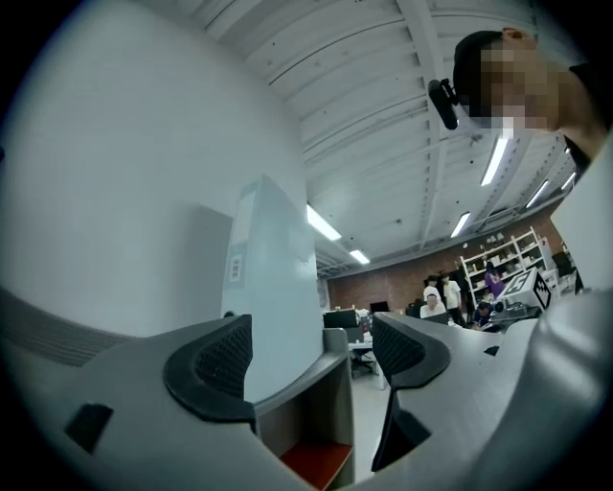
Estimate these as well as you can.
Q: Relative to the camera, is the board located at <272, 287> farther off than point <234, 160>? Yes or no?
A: no
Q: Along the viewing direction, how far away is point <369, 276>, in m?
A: Looks like 4.538 meters.
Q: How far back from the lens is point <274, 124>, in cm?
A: Somewhere near 62.8 centimeters.
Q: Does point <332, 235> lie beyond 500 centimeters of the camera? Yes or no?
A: no
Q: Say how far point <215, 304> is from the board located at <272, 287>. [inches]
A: approx 4.9 inches
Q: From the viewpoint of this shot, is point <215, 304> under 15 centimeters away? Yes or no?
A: no
